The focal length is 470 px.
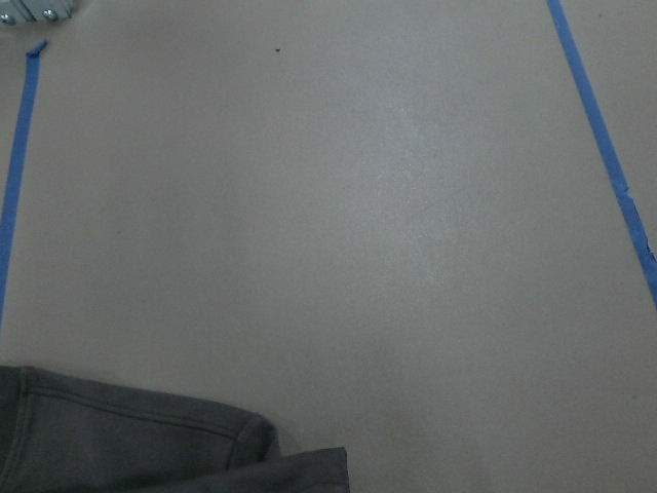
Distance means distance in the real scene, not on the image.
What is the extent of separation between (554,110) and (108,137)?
0.314m

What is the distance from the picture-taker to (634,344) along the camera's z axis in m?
0.271

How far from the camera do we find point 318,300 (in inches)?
11.28

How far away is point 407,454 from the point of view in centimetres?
25.4

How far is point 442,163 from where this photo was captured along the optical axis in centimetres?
31.9

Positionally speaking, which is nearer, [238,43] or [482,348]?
[482,348]

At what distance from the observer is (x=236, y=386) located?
10.60 inches

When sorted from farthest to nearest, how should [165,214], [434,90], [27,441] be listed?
[434,90]
[165,214]
[27,441]

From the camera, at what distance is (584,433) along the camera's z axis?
25.5 cm

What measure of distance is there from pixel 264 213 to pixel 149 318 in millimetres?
96

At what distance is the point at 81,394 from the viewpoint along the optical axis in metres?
0.268

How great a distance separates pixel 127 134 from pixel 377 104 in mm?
177

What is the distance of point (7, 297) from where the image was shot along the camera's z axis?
0.957 feet

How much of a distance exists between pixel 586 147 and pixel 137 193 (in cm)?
30.4

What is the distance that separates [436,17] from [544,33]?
0.268 ft

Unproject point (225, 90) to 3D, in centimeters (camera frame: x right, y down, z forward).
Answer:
(-7.6, -11.2, 34.6)

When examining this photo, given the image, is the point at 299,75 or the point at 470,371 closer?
the point at 470,371

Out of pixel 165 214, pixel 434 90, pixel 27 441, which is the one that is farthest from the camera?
pixel 434 90

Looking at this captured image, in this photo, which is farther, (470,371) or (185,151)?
(185,151)

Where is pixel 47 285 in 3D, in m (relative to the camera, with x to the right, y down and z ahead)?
(-0.175, 0.025, 0.295)

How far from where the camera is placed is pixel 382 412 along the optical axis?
262 mm

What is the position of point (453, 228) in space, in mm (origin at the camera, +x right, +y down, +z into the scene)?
(78, -10, 301)

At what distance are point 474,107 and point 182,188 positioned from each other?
0.210 meters
